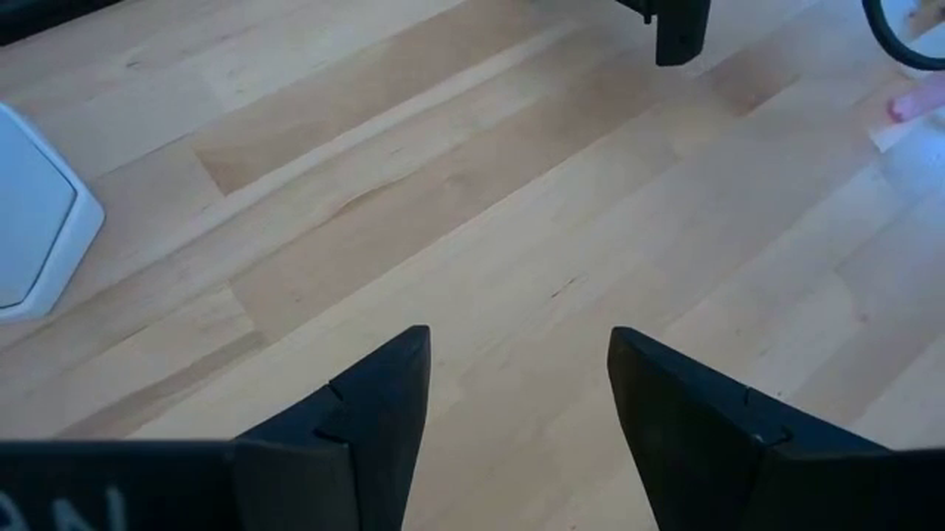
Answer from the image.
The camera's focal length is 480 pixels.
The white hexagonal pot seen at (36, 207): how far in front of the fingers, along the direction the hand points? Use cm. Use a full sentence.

Along the tool axis, the white hexagonal pot seen at (36, 207) sits beyond the tool tip by 14.0 centimetres.

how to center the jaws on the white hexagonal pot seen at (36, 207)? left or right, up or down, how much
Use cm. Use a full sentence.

The planar move that aligns the end effector with the white hexagonal pot seen at (36, 207) is 23.5 centimetres left and 0.3 centimetres up.

